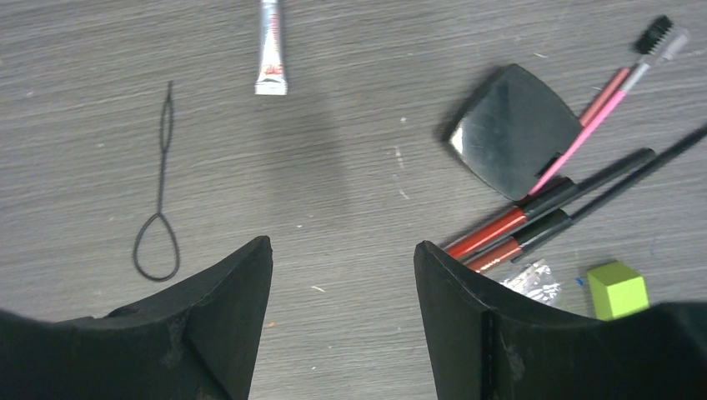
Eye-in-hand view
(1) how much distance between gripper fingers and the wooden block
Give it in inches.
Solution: 8.3 inches.
